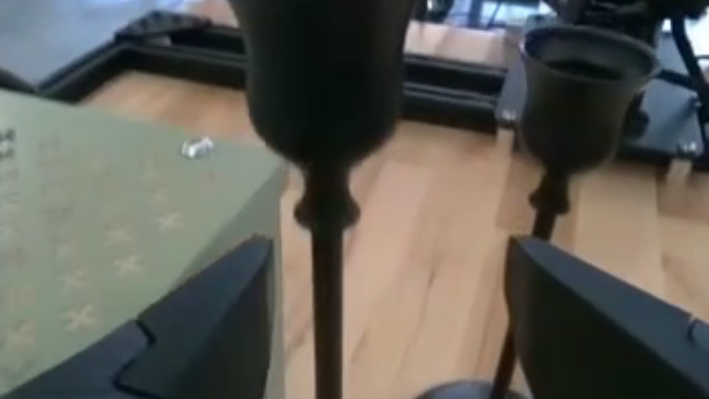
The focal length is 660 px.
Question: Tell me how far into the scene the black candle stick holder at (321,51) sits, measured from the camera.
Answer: 8.7 centimeters

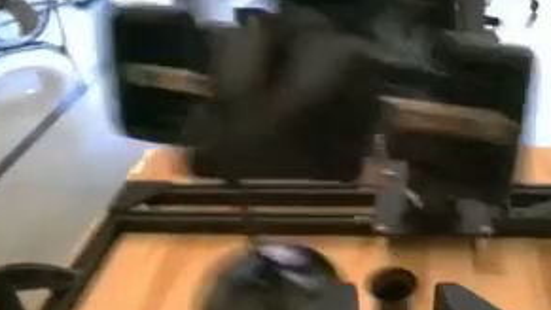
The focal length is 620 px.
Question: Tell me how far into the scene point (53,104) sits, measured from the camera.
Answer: 330.5 centimeters

